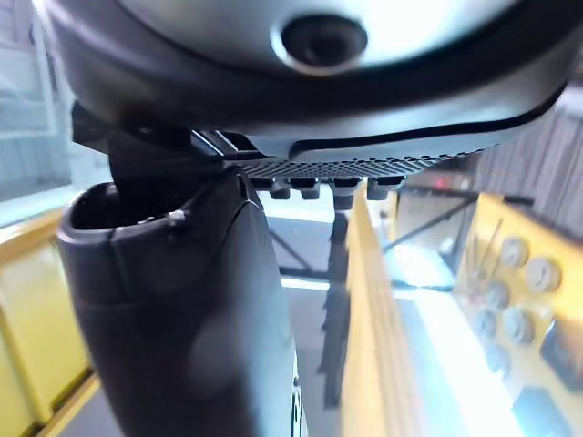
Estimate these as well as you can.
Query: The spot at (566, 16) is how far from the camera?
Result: Roughly 4.1 centimeters.
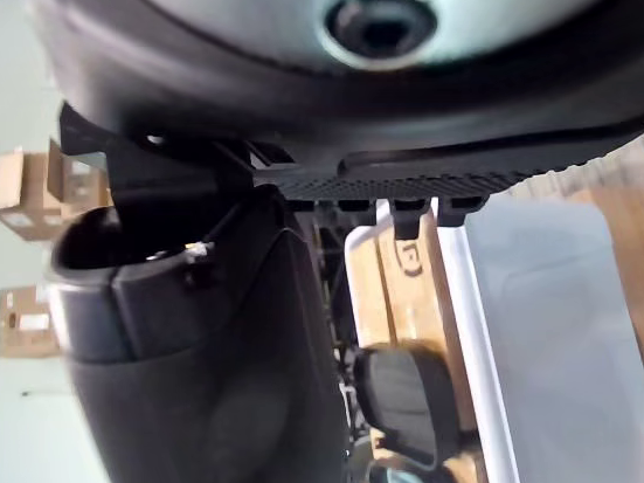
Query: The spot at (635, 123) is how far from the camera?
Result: Roughly 5.3 centimeters.
